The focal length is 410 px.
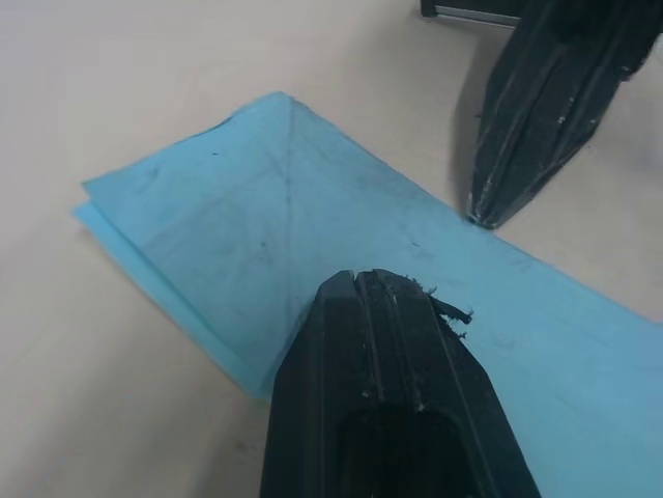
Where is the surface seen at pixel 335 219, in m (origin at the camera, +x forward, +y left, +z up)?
(0.109, -0.001, 0.008)

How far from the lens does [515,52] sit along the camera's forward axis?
0.110 meters

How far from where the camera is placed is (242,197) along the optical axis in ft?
0.361

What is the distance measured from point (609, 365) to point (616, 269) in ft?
0.100

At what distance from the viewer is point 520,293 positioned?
3.87 inches

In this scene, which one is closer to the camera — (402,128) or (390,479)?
(390,479)

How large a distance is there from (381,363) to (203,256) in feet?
0.184

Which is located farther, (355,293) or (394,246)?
(394,246)

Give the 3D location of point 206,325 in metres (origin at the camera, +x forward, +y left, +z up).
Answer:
(0.091, 0.028, -0.017)

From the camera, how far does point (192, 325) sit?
0.301ft

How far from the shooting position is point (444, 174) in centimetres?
12.3

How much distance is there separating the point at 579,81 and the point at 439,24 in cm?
8.2

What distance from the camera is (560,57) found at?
0.102m

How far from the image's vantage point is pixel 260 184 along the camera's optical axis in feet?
0.372

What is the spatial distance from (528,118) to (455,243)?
0.120ft

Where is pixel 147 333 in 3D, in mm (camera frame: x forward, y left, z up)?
(94, 43, -20)

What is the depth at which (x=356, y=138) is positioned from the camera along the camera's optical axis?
5.09 inches

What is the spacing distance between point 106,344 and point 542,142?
0.116 meters

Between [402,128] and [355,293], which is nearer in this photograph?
[355,293]

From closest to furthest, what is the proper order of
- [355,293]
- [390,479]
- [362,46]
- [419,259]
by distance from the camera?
[390,479] < [355,293] < [419,259] < [362,46]

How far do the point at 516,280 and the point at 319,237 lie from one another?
5.0 cm

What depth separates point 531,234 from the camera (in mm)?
112

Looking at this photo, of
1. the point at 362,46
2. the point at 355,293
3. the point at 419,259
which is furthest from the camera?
the point at 362,46
